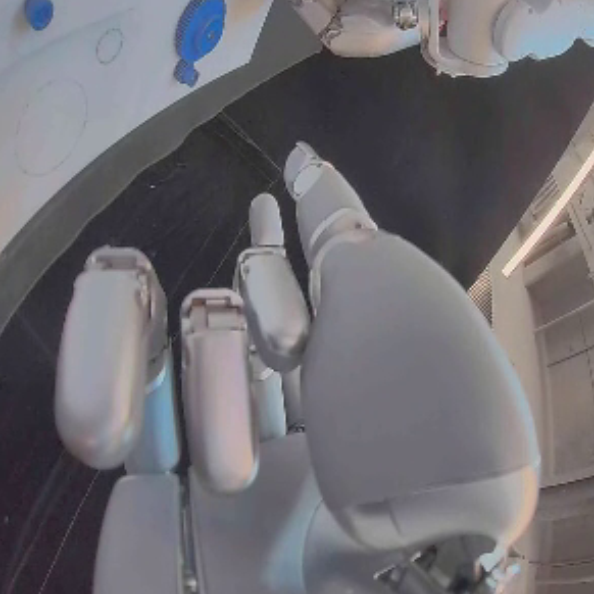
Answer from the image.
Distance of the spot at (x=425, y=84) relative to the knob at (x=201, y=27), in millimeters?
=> 931 millimeters
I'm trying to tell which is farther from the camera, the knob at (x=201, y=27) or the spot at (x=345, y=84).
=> The spot at (x=345, y=84)
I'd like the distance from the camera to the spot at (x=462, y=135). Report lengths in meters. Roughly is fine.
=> 0.88 meters
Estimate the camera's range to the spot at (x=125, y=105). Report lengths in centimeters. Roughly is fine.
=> 20 centimeters
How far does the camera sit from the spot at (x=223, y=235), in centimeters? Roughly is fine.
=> 87 centimeters
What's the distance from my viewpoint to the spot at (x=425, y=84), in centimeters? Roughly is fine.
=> 81 centimeters
